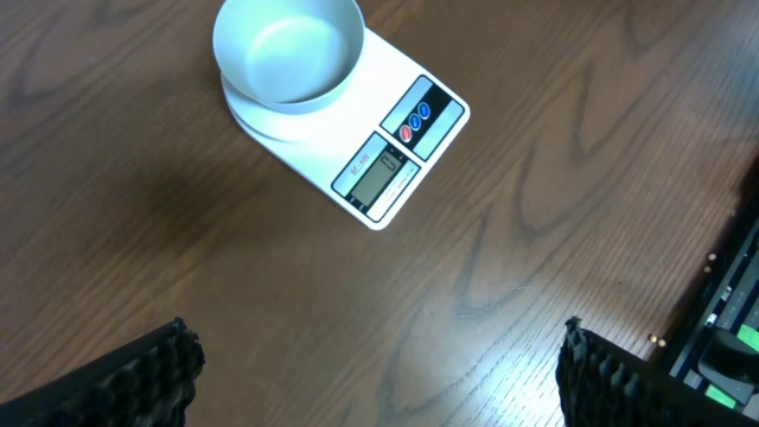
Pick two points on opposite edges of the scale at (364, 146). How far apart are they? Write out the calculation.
True span ≈ 15.2 cm
Opposite edges: (293, 168), (388, 43)
Span in pixels = √((388 - 293)² + (168 - 43)²) = 157 px
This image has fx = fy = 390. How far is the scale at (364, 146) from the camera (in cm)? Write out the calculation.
Depth = focal length × true span / span in pixels = 390 × 15.2 / 157 = 37.8 cm
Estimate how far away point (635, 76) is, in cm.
40.2
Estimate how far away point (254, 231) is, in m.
0.361
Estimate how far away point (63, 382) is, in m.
0.064
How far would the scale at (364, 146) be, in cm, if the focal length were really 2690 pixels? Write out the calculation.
Depth = focal length × true span / span in pixels = 2690 × 15.2 / 157 = 260.4 cm
